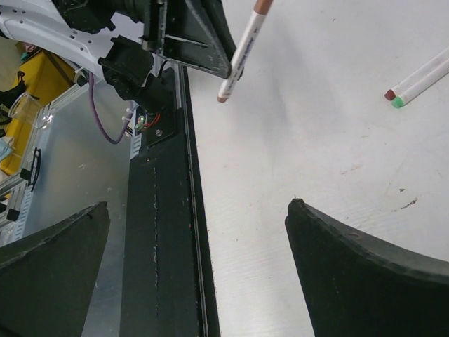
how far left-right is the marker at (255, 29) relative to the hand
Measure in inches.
Right 1.9 inches.

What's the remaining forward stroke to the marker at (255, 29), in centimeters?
17.6 centimeters.

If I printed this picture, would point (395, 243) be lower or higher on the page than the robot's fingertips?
Lower.

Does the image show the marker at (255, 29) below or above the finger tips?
Above.

